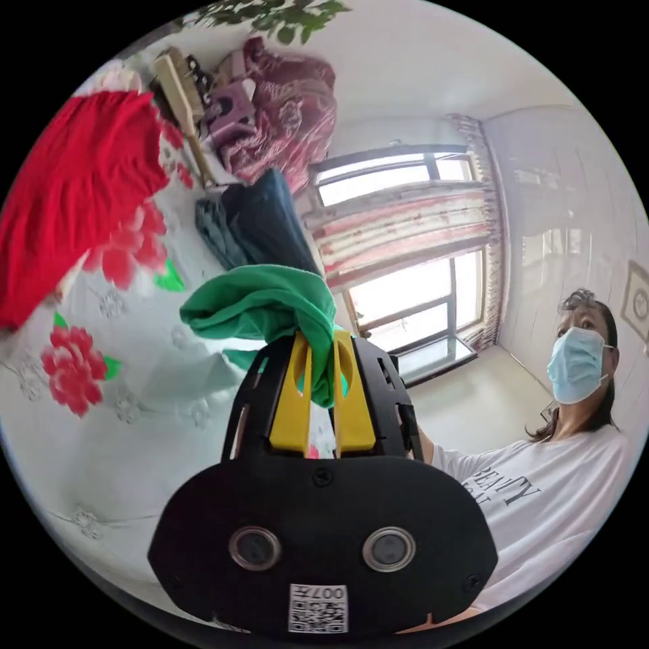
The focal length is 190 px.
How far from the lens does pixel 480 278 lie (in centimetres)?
230.7

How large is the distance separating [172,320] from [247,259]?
306 millimetres

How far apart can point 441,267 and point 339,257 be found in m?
1.47

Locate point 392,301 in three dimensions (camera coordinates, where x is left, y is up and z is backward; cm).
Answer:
(-87.4, 38.0, -242.9)

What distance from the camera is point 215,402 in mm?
268

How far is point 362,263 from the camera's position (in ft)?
5.98

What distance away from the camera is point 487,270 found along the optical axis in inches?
80.49

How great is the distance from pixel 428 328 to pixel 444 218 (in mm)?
1653

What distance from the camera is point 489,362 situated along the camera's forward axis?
7.803ft

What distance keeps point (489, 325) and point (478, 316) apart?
308 mm

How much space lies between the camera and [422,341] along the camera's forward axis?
2766 millimetres

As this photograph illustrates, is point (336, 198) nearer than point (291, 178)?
No

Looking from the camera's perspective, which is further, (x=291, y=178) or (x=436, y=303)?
(x=436, y=303)

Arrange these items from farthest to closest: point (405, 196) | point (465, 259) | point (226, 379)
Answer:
point (465, 259) → point (405, 196) → point (226, 379)

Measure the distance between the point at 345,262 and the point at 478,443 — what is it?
263.9cm

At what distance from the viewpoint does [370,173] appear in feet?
5.16

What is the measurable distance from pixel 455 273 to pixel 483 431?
2149mm

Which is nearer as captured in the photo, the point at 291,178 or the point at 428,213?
the point at 291,178

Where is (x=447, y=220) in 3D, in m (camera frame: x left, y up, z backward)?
(-1.340, 1.210, -1.646)

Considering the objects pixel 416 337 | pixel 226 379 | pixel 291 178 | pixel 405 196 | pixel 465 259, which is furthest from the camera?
pixel 416 337

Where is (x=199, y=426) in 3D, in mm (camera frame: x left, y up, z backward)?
(181, -137, -214)

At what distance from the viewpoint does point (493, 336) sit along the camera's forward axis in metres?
2.49

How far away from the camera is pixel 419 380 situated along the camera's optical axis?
2291 millimetres
